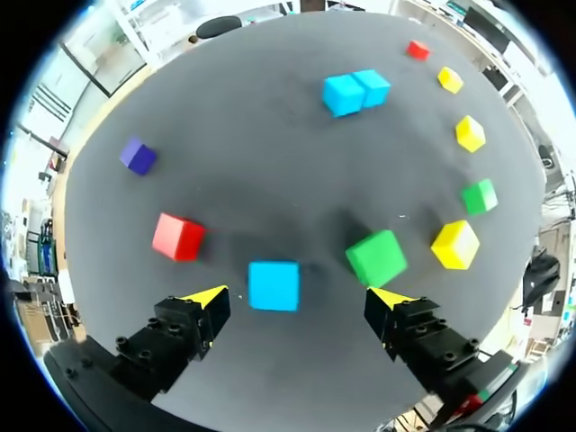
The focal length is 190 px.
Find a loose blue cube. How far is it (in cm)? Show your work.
Location: (274, 285)
Opposite edges: (247, 286), (300, 286)
Span in pixels = 300 - 247 = 53 px
Physical span: about 3.1 cm
Distance = focal length * physical span / span in pixels = 190 * 3.1 / 53 = 11.1 cm
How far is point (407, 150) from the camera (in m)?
0.157
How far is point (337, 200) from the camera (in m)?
0.150
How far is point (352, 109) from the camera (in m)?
0.159
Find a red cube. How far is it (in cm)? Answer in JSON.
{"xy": [178, 237], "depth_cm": 11.9}
